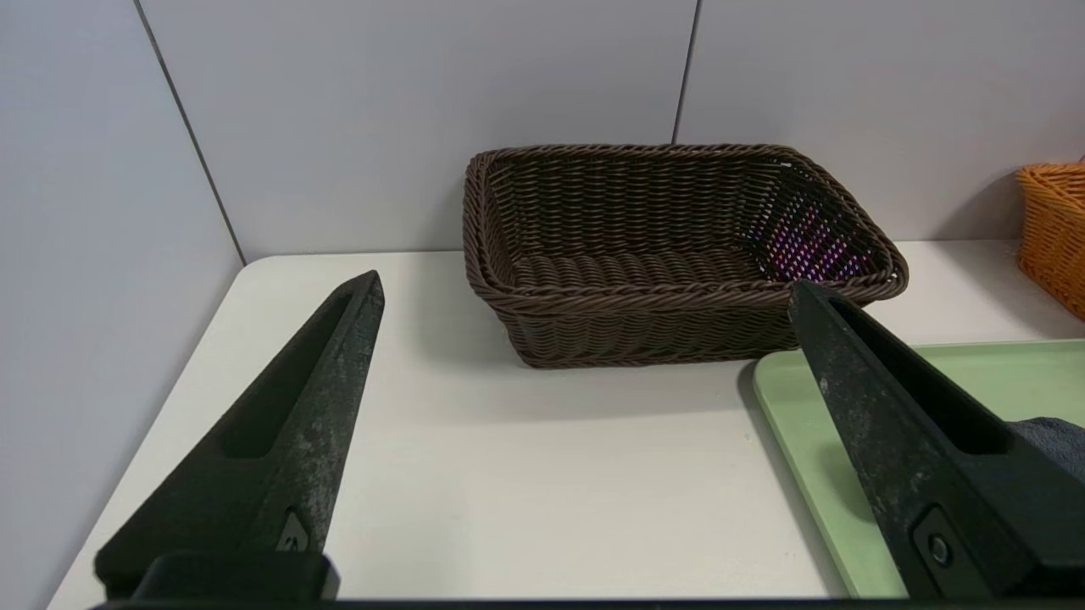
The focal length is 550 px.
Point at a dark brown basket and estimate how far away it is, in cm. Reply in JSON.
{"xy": [642, 246], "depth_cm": 51.9}
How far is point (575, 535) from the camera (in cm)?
31.9
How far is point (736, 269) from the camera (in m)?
0.504
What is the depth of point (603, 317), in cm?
35.5
